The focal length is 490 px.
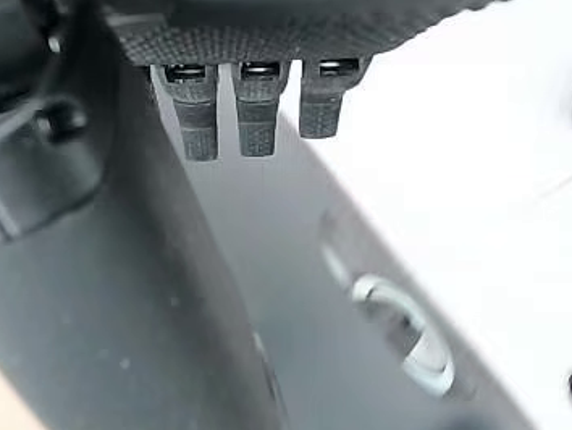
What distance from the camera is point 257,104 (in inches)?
6.09

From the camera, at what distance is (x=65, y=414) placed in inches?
2.79

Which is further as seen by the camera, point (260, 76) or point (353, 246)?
point (353, 246)

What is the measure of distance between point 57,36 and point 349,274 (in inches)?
21.59

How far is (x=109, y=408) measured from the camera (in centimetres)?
7.2

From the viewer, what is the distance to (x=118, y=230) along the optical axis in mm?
60

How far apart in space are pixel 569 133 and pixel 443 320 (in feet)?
0.721

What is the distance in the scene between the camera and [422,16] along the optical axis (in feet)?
0.216

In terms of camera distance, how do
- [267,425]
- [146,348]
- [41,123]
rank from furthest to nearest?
[267,425] > [146,348] > [41,123]

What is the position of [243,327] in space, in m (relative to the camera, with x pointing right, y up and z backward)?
(-0.008, -0.021, -0.091)

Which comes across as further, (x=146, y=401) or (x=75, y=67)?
(x=146, y=401)

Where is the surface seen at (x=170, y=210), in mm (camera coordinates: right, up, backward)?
(-17, 1, -69)

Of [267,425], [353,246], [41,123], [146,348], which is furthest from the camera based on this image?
[353,246]

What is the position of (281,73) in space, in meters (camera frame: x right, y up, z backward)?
(-0.002, 0.039, -0.135)

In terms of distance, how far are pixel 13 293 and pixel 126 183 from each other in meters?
0.020

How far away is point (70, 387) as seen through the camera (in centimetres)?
6.8

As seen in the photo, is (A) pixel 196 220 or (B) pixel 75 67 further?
(A) pixel 196 220

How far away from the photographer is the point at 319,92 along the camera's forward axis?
5.29 inches

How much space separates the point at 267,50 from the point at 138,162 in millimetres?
32

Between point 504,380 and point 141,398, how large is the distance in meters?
0.562

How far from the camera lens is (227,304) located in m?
0.084

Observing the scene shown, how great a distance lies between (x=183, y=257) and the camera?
7.1 centimetres

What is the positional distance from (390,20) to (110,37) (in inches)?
1.41
